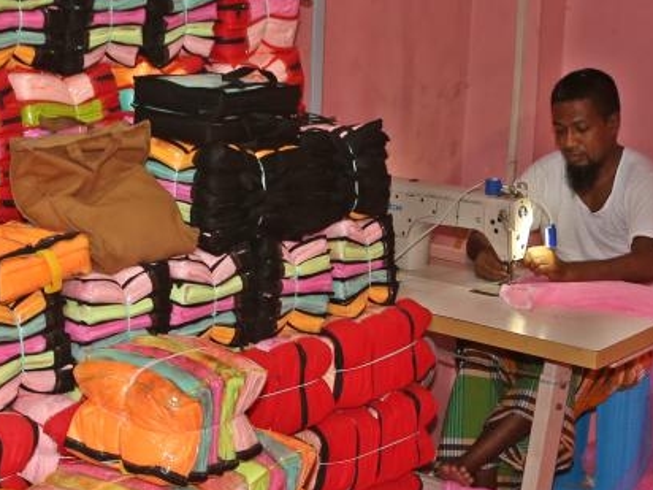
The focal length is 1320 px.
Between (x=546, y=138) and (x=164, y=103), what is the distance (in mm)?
2660

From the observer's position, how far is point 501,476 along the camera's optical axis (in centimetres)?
466

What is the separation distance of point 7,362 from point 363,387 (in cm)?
116

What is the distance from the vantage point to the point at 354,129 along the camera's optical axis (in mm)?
3784

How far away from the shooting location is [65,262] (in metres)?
3.06

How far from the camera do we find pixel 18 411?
3.04 metres

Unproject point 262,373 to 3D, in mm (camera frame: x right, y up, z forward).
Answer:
(-150, -300, 3075)

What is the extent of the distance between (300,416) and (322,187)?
0.63 m

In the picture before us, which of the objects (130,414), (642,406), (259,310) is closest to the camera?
(130,414)

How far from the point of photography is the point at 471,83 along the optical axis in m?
5.73

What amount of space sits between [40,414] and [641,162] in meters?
2.90

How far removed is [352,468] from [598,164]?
1930 millimetres

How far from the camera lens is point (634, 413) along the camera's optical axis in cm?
468

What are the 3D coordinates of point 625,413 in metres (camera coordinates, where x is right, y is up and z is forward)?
(1.01, -0.58, 4.68)

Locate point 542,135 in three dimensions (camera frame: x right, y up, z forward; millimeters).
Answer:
(909, 464, 5792)

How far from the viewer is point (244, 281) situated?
11.5 feet

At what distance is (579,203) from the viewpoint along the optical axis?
5.20 meters

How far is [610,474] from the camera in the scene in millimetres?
4744

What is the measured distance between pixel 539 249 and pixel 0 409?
214 centimetres

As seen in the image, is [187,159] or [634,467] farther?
[634,467]

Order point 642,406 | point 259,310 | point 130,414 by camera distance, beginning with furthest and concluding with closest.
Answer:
point 642,406, point 259,310, point 130,414

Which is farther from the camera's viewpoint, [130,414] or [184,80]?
[184,80]
